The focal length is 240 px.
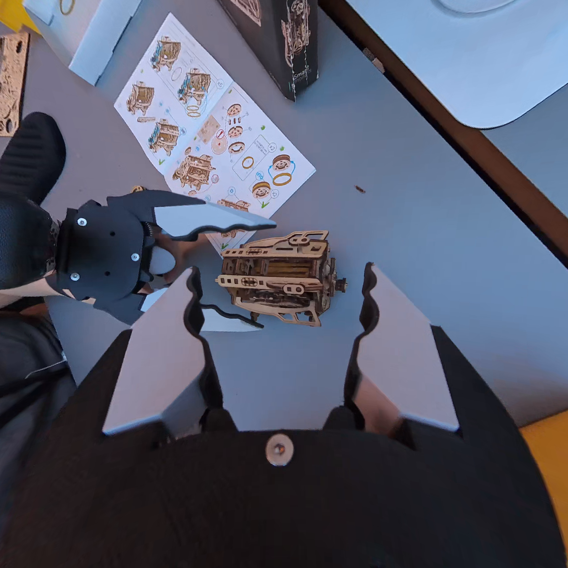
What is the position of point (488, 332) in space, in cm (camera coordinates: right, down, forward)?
(16.1, 3.9, 18.8)

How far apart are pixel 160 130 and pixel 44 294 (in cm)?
24.0

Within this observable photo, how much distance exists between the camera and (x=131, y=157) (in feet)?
1.106

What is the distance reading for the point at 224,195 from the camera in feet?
0.907

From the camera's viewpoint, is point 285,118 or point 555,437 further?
point 285,118

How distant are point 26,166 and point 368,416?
61.4 cm

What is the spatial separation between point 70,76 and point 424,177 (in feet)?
1.834

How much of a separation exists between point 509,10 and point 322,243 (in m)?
0.226

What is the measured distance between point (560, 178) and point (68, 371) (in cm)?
66.3

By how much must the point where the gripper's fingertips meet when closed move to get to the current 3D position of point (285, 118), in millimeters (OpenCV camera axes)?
(3, -160, 97)

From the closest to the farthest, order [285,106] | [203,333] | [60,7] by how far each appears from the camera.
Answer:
[285,106], [203,333], [60,7]

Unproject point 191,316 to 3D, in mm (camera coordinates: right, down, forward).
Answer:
(-37, 13, 96)

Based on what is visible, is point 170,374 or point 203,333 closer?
point 170,374

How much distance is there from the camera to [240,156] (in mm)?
267

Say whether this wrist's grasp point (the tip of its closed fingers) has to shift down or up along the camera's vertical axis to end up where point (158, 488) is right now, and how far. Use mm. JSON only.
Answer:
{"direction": "down", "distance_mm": 52}

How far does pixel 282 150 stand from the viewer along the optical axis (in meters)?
0.250

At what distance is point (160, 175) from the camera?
317 mm

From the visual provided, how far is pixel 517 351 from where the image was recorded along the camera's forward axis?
181 mm

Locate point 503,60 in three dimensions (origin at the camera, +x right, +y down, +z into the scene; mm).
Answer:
(166, -169, 180)

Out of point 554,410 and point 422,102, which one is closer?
point 554,410

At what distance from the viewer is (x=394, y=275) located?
0.213m

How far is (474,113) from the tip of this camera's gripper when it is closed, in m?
0.197

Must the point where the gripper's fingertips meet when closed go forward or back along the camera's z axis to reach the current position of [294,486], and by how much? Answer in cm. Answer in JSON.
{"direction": "back", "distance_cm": 10.8}

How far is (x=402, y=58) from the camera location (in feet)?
0.675

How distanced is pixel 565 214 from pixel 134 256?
0.319 m

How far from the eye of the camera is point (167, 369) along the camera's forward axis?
72 mm

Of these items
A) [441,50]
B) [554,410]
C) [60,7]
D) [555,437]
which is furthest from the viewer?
[60,7]
